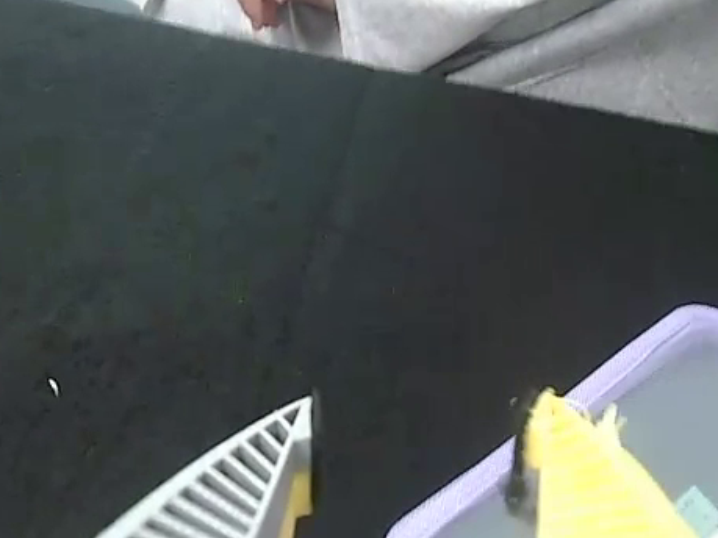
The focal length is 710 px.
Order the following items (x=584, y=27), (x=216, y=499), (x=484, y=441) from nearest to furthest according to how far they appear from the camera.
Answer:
(x=216, y=499)
(x=484, y=441)
(x=584, y=27)

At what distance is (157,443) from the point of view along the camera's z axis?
1.000 ft

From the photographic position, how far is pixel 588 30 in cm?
44.6

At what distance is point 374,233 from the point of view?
1.213 feet

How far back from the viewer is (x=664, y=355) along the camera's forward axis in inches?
13.69

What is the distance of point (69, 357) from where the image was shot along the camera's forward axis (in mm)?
321

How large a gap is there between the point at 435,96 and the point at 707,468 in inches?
9.63

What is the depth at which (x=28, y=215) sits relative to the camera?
35.6 centimetres

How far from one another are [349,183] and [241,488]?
0.970 ft

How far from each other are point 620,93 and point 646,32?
41mm

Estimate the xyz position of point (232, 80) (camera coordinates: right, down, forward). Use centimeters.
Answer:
(-7.5, -11.1, 41.6)

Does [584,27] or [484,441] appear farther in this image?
[584,27]

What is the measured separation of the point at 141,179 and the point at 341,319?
0.434ft

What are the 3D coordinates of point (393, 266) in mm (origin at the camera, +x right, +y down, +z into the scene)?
(17, -1, 360)

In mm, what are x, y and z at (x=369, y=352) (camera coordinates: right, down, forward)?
(5, 39, 335)

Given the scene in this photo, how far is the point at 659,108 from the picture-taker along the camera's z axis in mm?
465

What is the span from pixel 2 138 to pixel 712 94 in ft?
1.404

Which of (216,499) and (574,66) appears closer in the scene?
(216,499)

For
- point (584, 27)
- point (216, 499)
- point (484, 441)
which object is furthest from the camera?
point (584, 27)

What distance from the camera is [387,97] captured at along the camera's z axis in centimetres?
42.1

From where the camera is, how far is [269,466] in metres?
0.106

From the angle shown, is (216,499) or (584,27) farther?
(584,27)

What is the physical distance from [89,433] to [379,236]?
16.4cm
